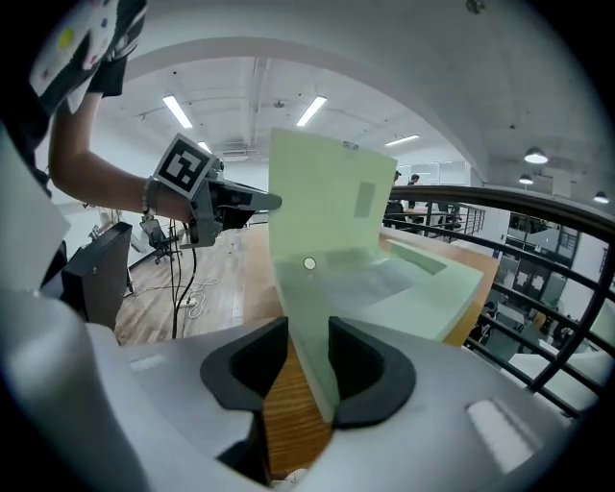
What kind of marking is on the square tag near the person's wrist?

It has a blocky black-and-white pattern, like a printed marker code.

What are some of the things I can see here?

There is an open pale green folder-like object on a wooden table, gripper fingers, a person's arm, a black railing and ceiling lights.

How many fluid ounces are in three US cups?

Three US cups hold 24 US fluid ounces.

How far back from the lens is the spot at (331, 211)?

The depth at the spot at (331, 211) is 0.9 ft.

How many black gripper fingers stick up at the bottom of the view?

Two

